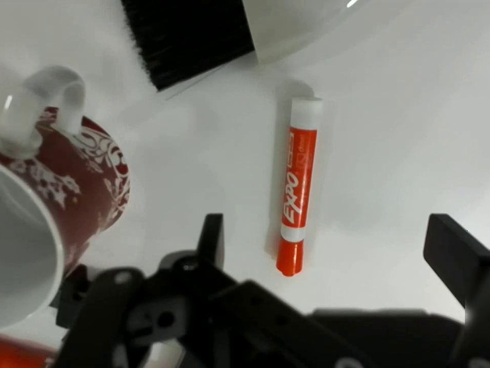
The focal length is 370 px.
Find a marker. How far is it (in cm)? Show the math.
Position in the image: (300, 179)
Edge pixels: (290, 277), (307, 97)
Size in the image = √((307 − 290)² + (277 − 97)²) = 181 px
Actual size ≈ 12.0 cm
Depth = focal length × actual size ÷ size in the image = 370 × 12.0 ÷ 181 = 24.5 cm
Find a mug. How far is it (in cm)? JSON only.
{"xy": [82, 189], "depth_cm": 18.7}
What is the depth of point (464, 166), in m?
0.241
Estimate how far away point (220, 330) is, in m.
0.094
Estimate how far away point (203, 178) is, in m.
0.245
